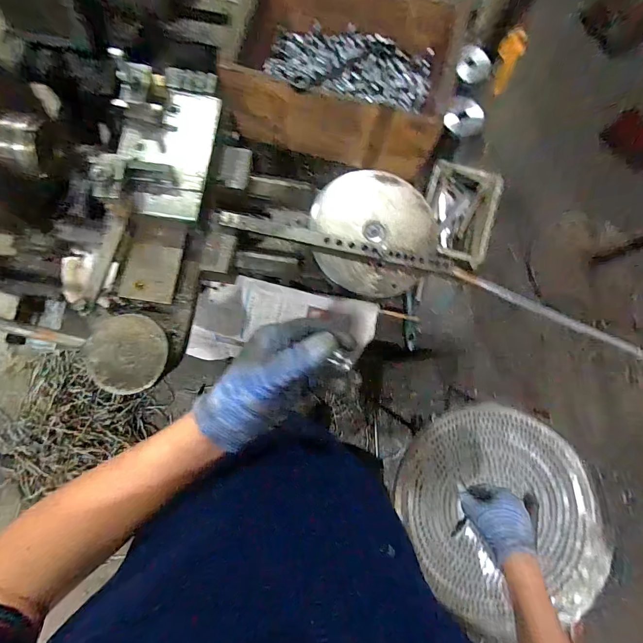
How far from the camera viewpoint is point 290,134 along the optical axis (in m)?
0.631

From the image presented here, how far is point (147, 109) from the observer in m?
0.448

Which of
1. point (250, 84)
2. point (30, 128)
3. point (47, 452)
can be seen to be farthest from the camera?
point (47, 452)

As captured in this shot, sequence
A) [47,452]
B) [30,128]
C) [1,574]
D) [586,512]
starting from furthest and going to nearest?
1. [47,452]
2. [586,512]
3. [30,128]
4. [1,574]

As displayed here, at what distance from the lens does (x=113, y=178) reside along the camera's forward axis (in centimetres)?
40.7

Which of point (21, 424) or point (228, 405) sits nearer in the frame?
point (228, 405)

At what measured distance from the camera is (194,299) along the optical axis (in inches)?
19.42

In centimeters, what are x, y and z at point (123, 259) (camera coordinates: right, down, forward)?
(-26.8, -8.4, 47.7)

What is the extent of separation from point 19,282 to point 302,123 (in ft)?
2.048

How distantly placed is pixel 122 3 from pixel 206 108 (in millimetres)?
282

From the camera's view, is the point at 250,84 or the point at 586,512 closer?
the point at 250,84

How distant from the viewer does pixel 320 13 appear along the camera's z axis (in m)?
0.635

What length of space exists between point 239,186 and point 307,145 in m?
0.193

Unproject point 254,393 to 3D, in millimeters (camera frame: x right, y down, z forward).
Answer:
(-49, 53, 261)

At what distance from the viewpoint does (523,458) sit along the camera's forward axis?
67.4 cm

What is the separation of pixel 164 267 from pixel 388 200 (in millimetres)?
336

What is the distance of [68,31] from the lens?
539 millimetres

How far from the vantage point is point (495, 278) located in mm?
1532

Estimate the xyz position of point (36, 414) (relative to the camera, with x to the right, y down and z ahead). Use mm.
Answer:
(-1000, 325, 1238)

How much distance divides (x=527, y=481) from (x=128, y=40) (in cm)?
105.6

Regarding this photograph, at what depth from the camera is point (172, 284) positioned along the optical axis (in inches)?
18.76

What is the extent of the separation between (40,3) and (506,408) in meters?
0.993

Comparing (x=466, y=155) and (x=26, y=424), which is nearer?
(x=466, y=155)
